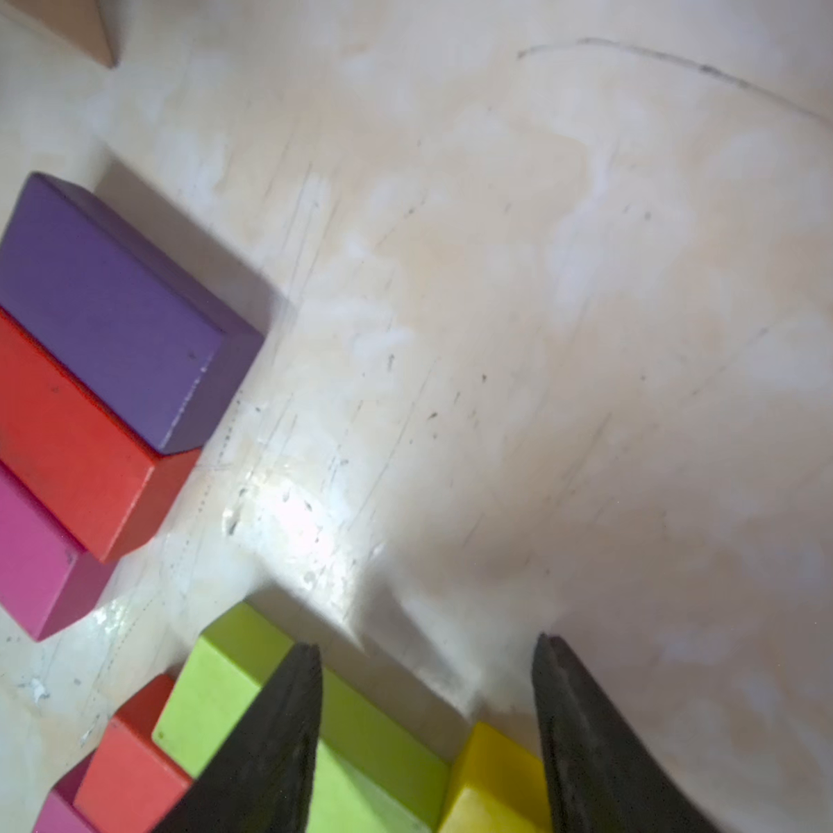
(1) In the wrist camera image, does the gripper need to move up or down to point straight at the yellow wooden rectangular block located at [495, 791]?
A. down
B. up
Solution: A
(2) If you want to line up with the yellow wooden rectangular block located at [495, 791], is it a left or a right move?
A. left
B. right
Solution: B
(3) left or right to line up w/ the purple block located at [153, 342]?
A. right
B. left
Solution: B
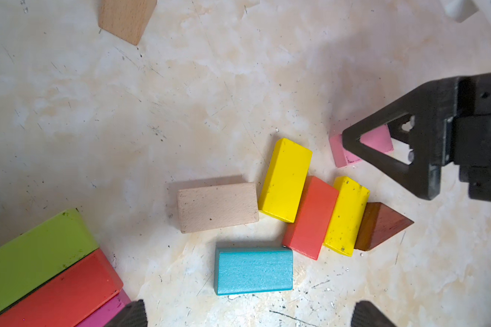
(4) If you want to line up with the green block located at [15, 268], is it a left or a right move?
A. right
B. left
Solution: B
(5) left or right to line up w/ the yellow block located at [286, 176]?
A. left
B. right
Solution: B
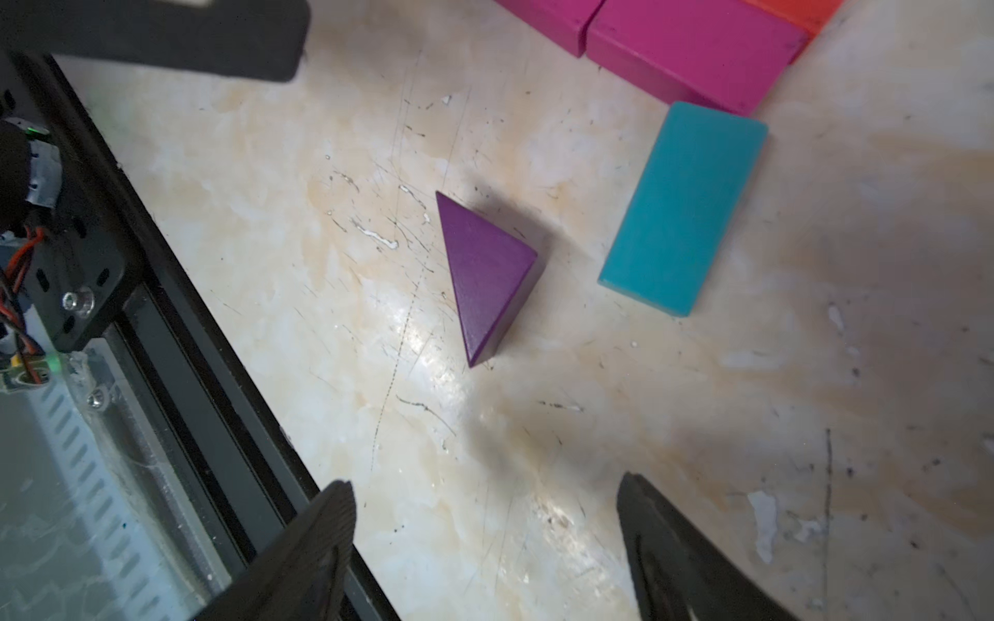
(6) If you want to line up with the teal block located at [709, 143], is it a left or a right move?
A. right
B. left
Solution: A
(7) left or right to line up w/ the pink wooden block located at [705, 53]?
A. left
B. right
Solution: B
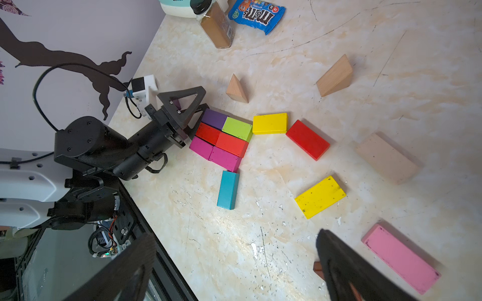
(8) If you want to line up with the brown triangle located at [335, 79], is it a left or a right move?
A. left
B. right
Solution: B
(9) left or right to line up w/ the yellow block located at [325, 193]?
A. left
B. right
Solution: B
